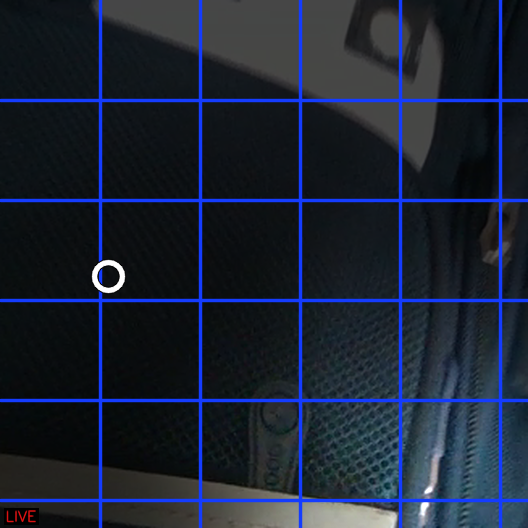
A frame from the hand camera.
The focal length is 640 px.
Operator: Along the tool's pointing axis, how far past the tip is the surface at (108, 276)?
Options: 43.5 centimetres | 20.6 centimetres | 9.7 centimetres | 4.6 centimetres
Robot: 4.6 centimetres
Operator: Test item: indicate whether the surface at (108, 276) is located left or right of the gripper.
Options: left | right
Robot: left
